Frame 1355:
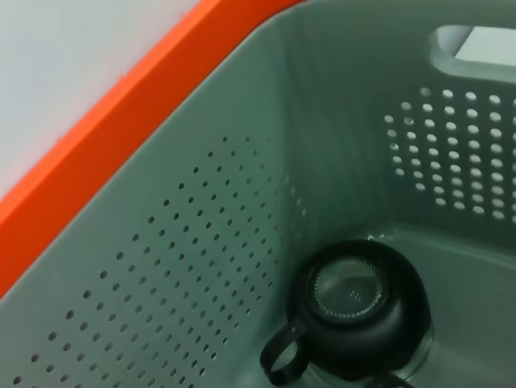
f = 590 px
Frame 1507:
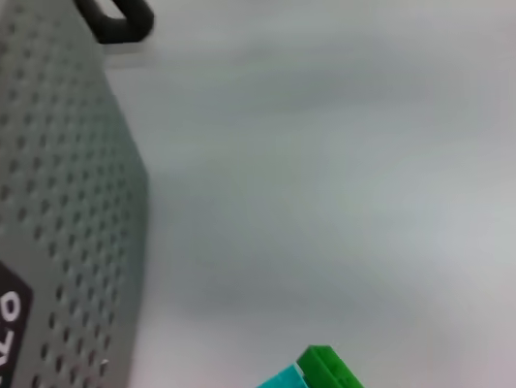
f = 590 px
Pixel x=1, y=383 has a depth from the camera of 16 centimeters.
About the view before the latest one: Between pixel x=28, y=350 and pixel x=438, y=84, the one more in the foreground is pixel x=28, y=350.
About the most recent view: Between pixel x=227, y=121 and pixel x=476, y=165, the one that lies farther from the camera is pixel x=227, y=121.
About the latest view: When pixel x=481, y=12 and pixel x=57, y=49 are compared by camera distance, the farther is pixel x=481, y=12.
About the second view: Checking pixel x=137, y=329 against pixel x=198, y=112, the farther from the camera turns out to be pixel x=198, y=112.
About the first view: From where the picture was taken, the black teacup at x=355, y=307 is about 30 centimeters away.
